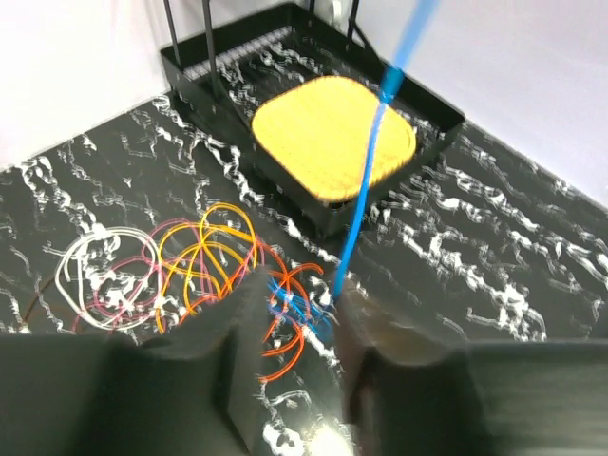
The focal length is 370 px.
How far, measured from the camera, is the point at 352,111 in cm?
55.6

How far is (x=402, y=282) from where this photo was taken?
0.473 meters

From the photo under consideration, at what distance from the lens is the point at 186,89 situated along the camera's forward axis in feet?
1.868

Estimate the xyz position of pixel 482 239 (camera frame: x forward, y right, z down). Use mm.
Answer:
(517, 248, 12)

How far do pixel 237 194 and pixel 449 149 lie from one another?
0.352 meters

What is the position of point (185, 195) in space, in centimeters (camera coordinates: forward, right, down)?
(51.9, -16.8, -5.1)

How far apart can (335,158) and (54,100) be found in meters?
0.399

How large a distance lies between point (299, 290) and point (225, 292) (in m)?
0.090

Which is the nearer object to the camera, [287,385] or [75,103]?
[287,385]

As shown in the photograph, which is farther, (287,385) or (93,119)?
(93,119)

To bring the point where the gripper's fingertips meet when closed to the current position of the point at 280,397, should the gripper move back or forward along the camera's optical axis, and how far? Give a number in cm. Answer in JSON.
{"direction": "forward", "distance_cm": 24.3}

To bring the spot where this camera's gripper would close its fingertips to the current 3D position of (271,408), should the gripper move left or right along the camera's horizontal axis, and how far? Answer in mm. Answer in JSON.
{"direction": "left", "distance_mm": 34}

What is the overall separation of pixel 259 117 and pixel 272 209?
0.433ft

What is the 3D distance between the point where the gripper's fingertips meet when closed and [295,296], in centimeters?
30.9

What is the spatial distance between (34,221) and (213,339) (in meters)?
0.526

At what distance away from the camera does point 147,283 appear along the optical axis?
447mm

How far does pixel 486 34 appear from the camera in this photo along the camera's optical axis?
594 millimetres

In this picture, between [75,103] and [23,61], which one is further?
[75,103]

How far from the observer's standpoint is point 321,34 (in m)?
0.680

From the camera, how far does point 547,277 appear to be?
0.493 metres

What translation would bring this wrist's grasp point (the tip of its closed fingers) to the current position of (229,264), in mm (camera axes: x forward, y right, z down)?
(320, -94, 23)

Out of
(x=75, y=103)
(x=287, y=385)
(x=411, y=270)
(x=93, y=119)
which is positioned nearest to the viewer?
(x=287, y=385)

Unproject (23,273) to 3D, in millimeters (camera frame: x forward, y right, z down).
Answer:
(442, -340, 50)

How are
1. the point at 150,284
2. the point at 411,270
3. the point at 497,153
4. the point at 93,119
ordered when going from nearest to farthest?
the point at 150,284, the point at 411,270, the point at 93,119, the point at 497,153

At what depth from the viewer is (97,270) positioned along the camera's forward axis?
1.480 ft

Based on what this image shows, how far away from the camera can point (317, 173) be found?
1.626 ft

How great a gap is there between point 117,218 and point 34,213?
0.357 ft
